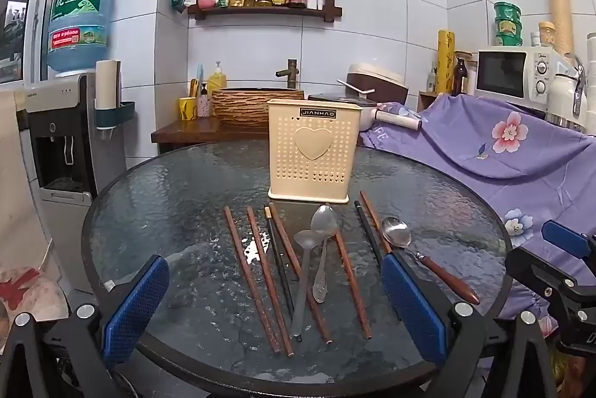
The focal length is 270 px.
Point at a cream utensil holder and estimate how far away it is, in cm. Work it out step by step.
Location: (313, 137)
Edges: (269, 148), (354, 154)
Size in pixels = √((354 − 269)² + (154 − 148)²) = 85 px
True size ≈ 13.0 cm
Depth = focal length × true size / size in pixels = 270 × 13.0 / 85 = 41.3 cm
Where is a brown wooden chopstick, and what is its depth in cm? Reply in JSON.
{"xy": [339, 238], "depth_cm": 32.0}
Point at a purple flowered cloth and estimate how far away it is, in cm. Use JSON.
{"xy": [485, 133], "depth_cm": 75.4}
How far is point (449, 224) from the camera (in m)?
0.357
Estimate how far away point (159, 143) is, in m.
0.997
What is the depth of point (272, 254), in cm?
29.6
